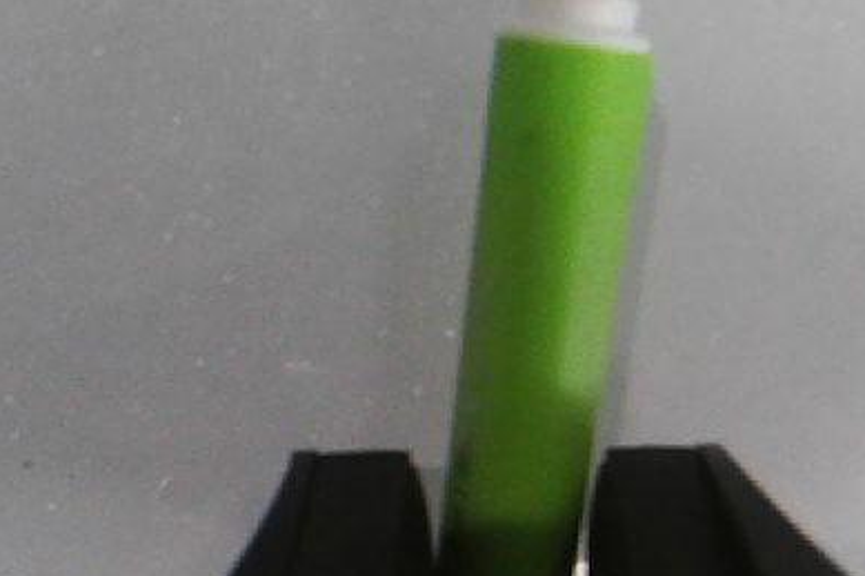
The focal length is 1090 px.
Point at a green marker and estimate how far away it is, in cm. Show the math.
Pixel: (570, 90)
Endpoints: (459, 386), (600, 406)
Apparent size = √((600 - 459)² + (406 - 386)²) = 142 px
True size ≈ 1.3 cm
Depth = focal length · true size / apparent size = 1090 · 1.3 / 142 = 10.0 cm
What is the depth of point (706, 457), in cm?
10.6
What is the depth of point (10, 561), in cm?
12.1
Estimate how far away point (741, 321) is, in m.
0.115
